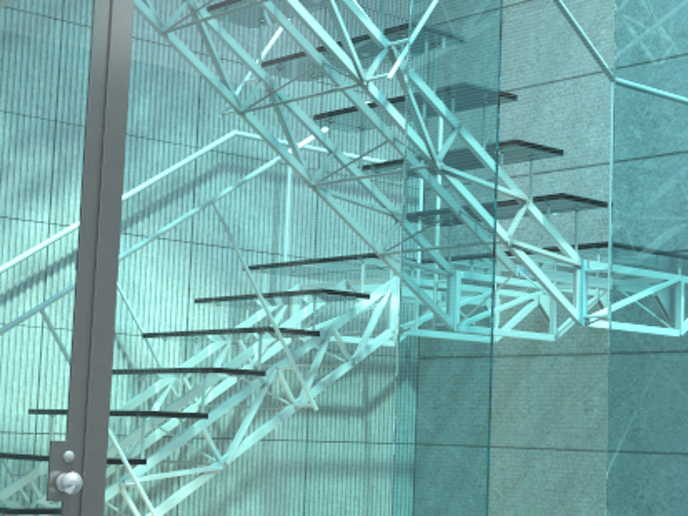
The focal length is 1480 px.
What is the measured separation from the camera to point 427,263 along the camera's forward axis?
422 centimetres

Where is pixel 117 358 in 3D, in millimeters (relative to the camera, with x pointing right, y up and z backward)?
(-556, -248, -3682)

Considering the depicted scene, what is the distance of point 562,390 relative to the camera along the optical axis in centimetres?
471

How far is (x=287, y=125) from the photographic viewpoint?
4.07 metres

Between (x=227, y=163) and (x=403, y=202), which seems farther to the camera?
(x=403, y=202)

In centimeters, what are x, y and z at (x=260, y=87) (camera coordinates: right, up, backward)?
(-22, 46, -402)

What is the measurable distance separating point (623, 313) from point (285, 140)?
143 cm

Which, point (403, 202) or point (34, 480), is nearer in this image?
point (34, 480)

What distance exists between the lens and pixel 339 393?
4.12 meters

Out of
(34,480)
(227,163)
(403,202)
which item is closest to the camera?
(34,480)

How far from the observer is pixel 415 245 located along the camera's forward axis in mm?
4261

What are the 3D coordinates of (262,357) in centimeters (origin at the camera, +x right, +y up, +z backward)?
(-22, -26, -396)

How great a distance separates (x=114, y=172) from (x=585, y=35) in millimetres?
1900

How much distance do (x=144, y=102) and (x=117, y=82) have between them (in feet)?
0.30

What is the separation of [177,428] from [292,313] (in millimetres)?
474

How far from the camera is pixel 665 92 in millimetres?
4804

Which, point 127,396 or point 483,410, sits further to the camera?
point 483,410

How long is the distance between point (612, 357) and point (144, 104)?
1906 millimetres

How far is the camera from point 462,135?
4.16 metres

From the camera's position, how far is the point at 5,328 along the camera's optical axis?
350cm

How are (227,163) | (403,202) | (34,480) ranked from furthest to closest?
1. (403,202)
2. (227,163)
3. (34,480)

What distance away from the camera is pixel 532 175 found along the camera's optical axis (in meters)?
4.69

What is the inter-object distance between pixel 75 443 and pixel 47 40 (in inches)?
38.4
